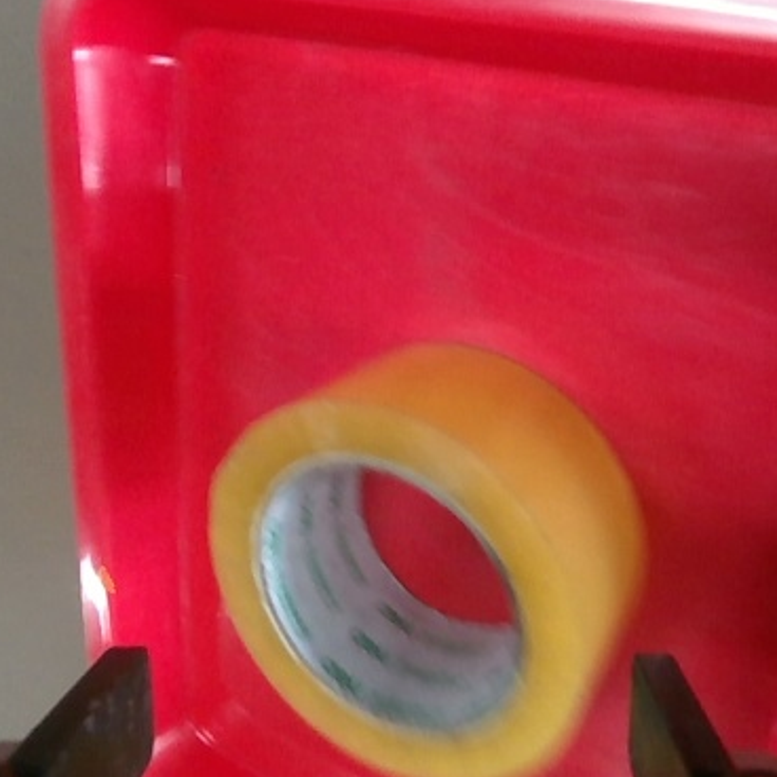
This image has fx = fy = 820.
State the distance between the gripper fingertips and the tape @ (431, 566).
The fingertips are 10.0 centimetres from the tape @ (431, 566).
